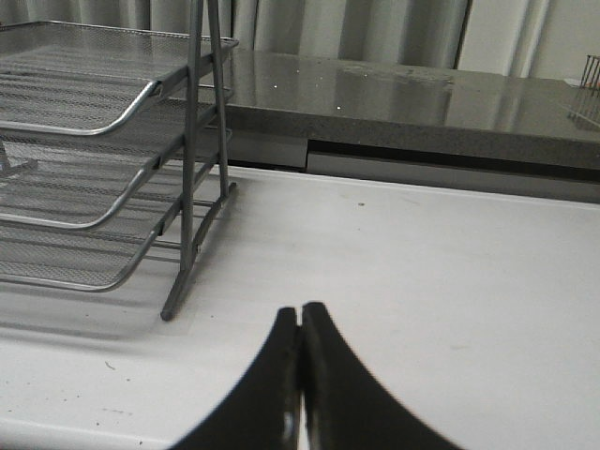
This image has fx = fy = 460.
How far off is the spot at pixel 357,198 from whoever took this picture, in centimeters? Reply in plain English.
Answer:
In this image, the depth of the spot at pixel 357,198 is roughly 63.7 cm.
Find which of the spot at pixel 436,271 and the spot at pixel 96,419 lies farther from the camera. Reply in plain English.
Answer:
Of the two, the spot at pixel 436,271 and the spot at pixel 96,419, the farther is the spot at pixel 436,271.
What's the depth to the spot at pixel 424,196, in centimeters? Reply in plain English.
Answer:
Measured from the camera, the spot at pixel 424,196 is 66.2 cm away.
Estimate the camera's range to the spot at pixel 313,289. (in centimeters) Reply in plain English.
Answer:
The depth of the spot at pixel 313,289 is 44.3 cm.
